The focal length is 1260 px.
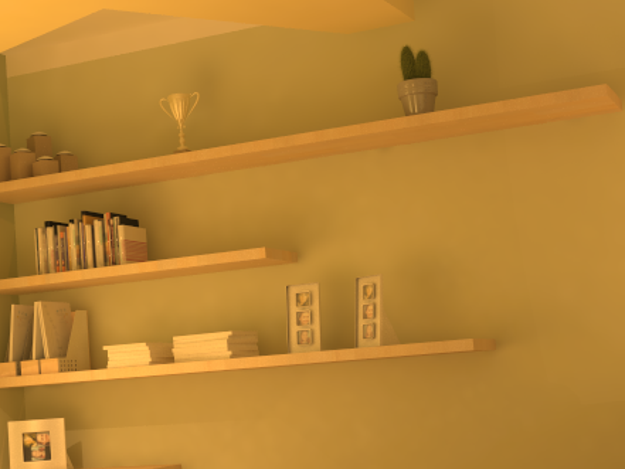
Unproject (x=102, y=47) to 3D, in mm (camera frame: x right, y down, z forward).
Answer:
(-892, -794, 5348)

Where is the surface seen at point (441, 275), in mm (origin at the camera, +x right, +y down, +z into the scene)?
(478, 154, 4688)

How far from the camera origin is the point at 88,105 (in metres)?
5.36

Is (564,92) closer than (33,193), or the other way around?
(564,92)

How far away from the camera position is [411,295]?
4.73 metres

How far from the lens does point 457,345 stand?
14.2 feet

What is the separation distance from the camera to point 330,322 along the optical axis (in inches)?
191

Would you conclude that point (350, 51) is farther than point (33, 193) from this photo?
No

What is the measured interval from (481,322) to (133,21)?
6.25 feet

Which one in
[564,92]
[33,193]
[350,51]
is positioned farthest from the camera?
[33,193]

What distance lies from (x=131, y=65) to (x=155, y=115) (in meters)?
0.25

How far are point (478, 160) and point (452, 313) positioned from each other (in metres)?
0.57

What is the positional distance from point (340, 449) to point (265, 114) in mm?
1357

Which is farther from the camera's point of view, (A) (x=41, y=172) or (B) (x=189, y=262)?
(A) (x=41, y=172)

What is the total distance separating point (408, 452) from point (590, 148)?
50.8 inches

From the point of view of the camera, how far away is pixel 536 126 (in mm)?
4598

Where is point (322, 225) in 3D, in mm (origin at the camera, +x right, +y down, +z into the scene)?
(37, -32, 4891)

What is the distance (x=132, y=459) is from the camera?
5133 millimetres

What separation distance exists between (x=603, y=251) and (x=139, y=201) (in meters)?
1.91

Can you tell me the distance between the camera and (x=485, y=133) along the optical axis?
15.3 feet

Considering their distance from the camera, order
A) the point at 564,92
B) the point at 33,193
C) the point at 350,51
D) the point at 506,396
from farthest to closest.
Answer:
the point at 33,193 → the point at 350,51 → the point at 506,396 → the point at 564,92

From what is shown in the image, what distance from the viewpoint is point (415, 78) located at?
14.8ft

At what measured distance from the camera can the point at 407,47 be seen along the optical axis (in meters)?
4.61
